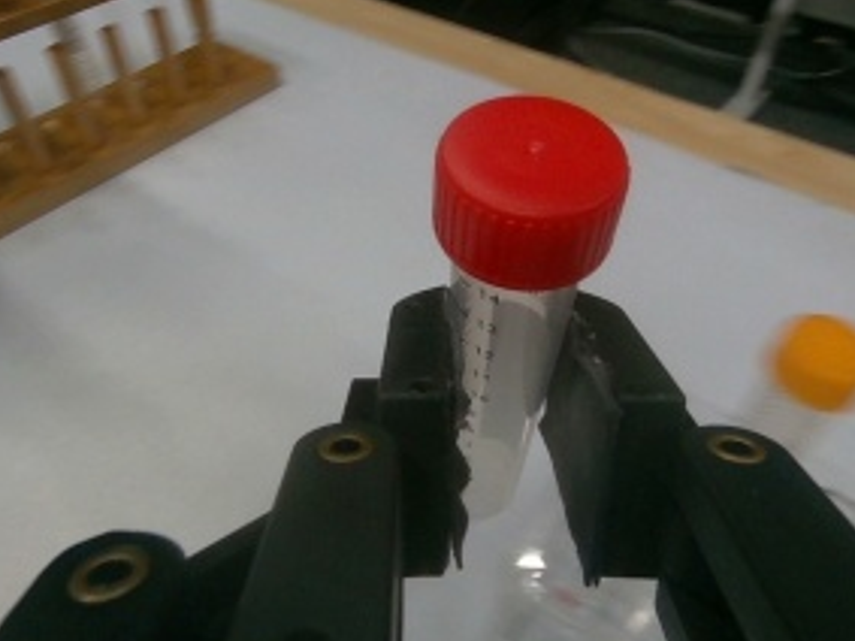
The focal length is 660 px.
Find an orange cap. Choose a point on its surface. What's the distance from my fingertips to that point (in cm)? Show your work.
Where the fingertips would meet: pixel (488, 361), depth ~ 11.2 cm
Orange cap: pixel (826, 364), depth ~ 13.9 cm
Ahead = object depth - fingertip depth = 13.9 - 11.2 = 2.7 cm
Right of the fingertips ~ 7.5 cm
Down from the fingertips ~ 0.3 cm
Distance = sqrt(ahead**2 + right**2 + down**2) = sqrt(2.7**2 + 7.5**2 + 0.3**2) = 8.0 cm
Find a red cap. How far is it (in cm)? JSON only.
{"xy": [533, 164], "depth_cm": 6.4}
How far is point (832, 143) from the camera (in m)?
1.516
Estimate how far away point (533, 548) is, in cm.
23.4
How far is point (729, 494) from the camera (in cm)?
6.4
